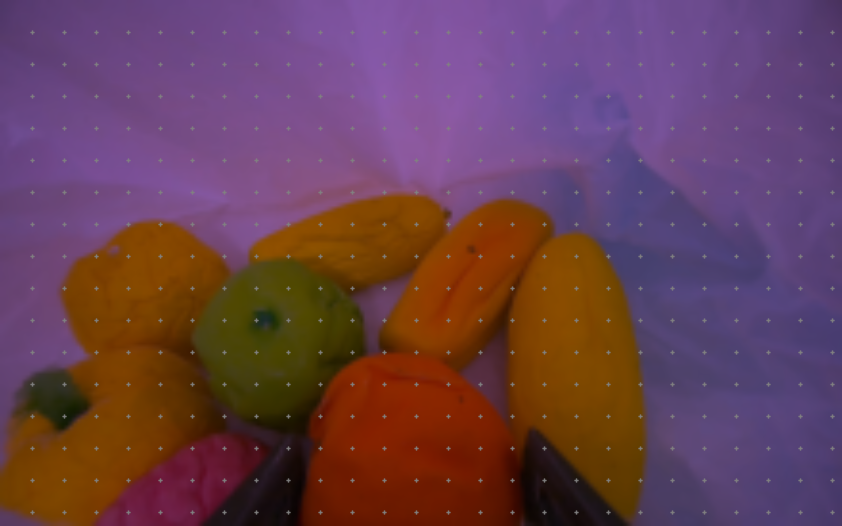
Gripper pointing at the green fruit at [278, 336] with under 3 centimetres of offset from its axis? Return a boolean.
false

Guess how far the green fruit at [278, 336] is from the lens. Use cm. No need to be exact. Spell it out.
eleven centimetres

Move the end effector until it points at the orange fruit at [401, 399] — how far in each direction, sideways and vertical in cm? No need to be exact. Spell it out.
zero centimetres left, two centimetres up

